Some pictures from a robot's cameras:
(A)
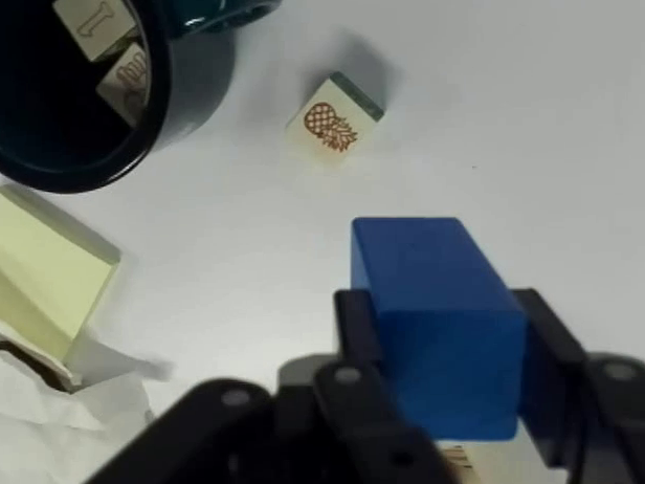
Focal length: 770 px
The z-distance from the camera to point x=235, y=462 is 11 centimeters.
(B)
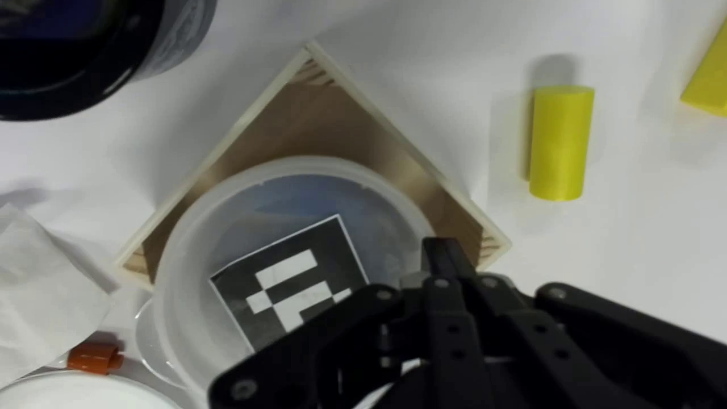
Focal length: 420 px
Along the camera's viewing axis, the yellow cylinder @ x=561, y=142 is 23 centimeters out.
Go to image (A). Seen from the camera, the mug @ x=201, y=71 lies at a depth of 34 centimeters.
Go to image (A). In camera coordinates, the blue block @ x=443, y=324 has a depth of 15 centimeters.
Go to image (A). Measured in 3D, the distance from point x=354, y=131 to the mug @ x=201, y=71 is 7 centimeters.
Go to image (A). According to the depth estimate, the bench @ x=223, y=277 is 42 centimeters from the camera.
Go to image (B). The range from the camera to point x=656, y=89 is 25 centimeters.
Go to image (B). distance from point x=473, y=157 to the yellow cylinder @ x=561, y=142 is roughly 5 centimeters
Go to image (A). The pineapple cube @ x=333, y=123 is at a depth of 35 centimeters.
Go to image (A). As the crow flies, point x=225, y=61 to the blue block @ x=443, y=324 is 26 centimeters.
